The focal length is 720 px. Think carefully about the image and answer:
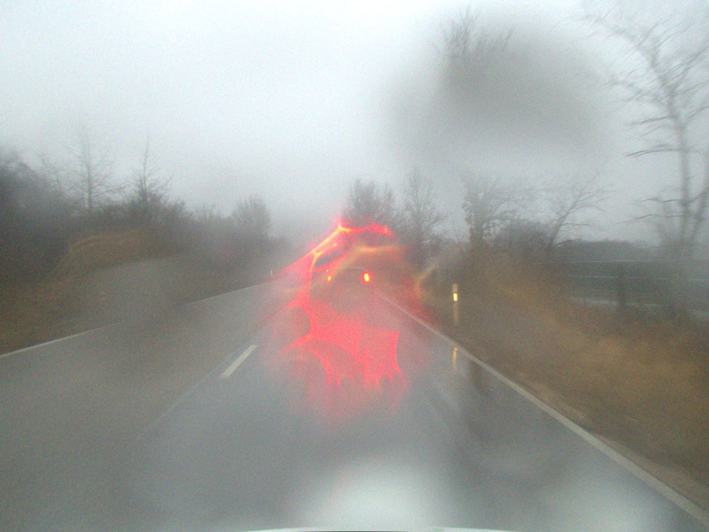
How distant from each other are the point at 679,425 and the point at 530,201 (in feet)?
73.9

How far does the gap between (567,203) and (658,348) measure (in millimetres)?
9585

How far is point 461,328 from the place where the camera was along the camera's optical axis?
1838 cm

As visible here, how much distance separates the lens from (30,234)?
2321 cm

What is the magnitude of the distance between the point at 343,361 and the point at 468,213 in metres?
10.3

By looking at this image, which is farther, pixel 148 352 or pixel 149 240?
pixel 149 240

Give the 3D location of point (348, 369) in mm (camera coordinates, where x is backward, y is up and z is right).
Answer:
(-21056, -2902, -162)

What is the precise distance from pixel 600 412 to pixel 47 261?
823 inches

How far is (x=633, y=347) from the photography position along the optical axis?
15.0 metres

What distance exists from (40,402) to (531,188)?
22896 millimetres

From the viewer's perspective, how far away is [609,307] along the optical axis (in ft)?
57.9

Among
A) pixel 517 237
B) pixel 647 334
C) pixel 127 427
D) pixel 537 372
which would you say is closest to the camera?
pixel 127 427

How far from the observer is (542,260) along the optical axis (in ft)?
78.1

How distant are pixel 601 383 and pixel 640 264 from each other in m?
8.20

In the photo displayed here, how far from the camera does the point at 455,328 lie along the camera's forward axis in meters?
18.1

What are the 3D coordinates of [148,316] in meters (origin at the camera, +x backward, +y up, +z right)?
(-20.93, -1.41, -6.03)

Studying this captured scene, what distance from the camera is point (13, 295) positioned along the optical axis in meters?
20.5

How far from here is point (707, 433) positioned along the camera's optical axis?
6578mm

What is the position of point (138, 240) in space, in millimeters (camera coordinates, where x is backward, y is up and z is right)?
(-35691, 1190, -10800)

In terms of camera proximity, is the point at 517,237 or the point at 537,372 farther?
the point at 517,237

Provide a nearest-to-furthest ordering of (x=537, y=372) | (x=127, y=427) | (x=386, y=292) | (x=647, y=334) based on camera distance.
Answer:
(x=127, y=427)
(x=537, y=372)
(x=647, y=334)
(x=386, y=292)

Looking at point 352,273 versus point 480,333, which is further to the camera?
point 352,273

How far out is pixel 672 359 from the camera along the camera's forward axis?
13.5 m
